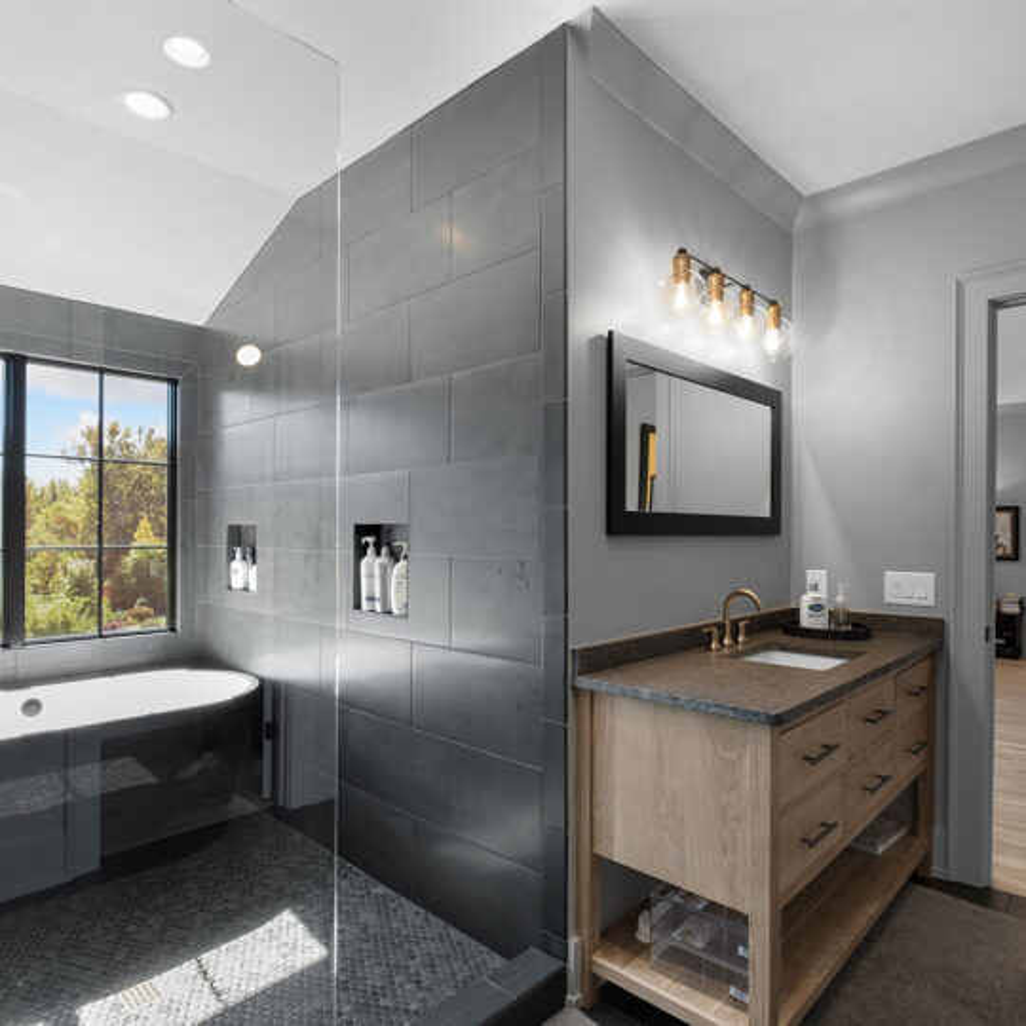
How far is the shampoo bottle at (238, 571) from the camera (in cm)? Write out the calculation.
Edges: (238, 546), (238, 590)
Real size ≈ 10.0 cm
Size in the image = 590 - 546 = 44 px
Focal length ≈ 700 px
Distance = focal length * real size / size in the image = 700 * 10.0 / 44 = 159.1 cm
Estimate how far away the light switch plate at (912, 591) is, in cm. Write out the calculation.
Edges: (883, 589), (935, 589)
Real size ≈ 19.1 cm
Size in the image = 935 - 883 = 52 px
Distance = focal length * real size / size in the image = 700 * 19.1 / 52 = 257.1 cm
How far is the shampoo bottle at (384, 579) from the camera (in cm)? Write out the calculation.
Edges: (386, 544), (381, 613)
Real size ≈ 23.5 cm
Size in the image = sqrt((386 - 381)^2 + (613 - 544)^2) = 69 px
Distance = focal length * real size / size in the image = 700 * 23.5 / 69 = 238.4 cm
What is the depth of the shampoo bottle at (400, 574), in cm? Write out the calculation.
Edges: (399, 542), (399, 615)
Real size ≈ 24.2 cm
Size in the image = 615 - 542 = 73 px
Distance = focal length * real size / size in the image = 700 * 24.2 / 73 = 232.1 cm
